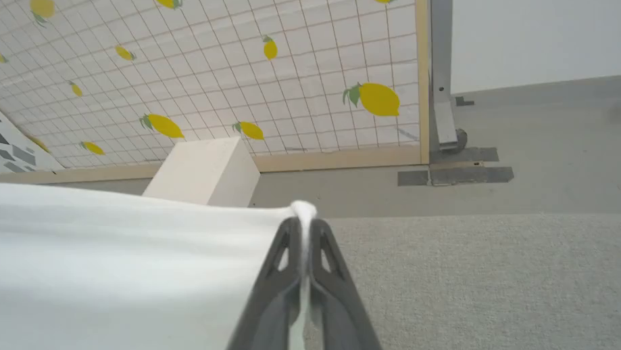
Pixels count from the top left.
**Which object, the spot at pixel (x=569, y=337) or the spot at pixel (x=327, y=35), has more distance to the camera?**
spot at pixel (x=327, y=35)

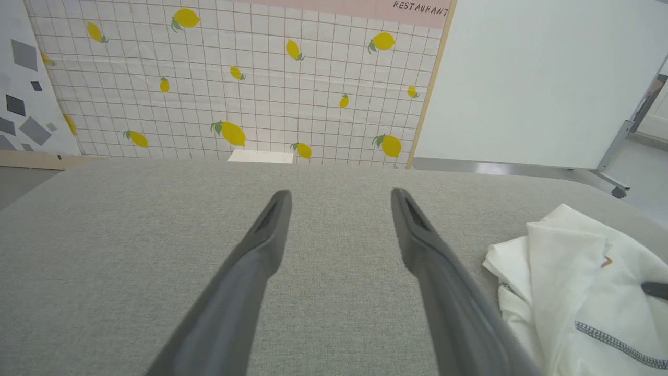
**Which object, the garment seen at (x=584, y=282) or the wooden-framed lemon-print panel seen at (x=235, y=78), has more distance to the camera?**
wooden-framed lemon-print panel

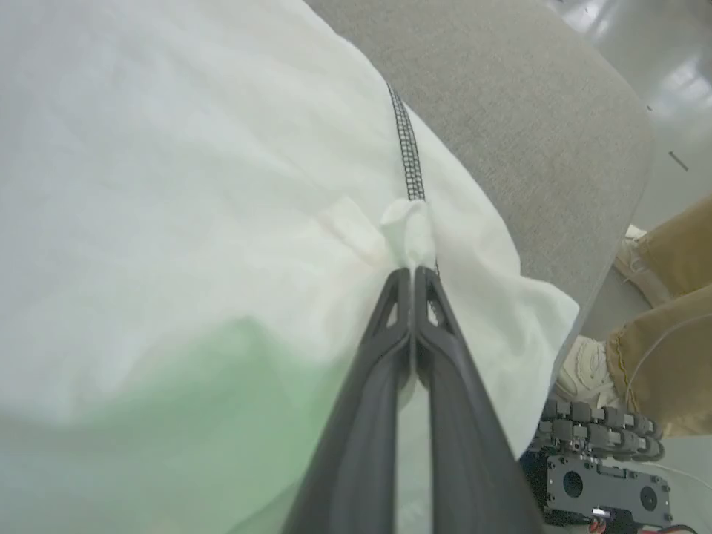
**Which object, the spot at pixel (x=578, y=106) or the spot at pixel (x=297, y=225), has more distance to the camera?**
spot at pixel (x=578, y=106)

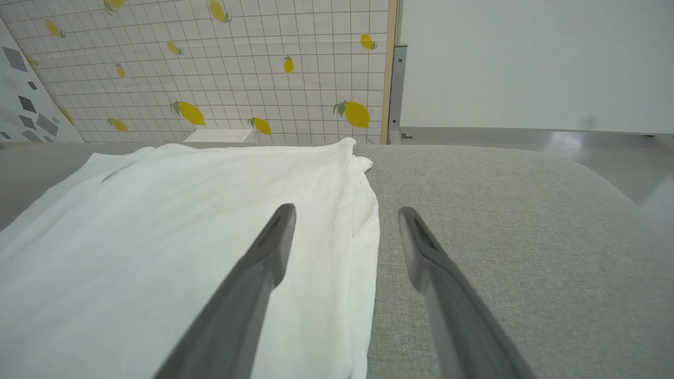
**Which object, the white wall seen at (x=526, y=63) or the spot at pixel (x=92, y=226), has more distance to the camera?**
white wall seen at (x=526, y=63)

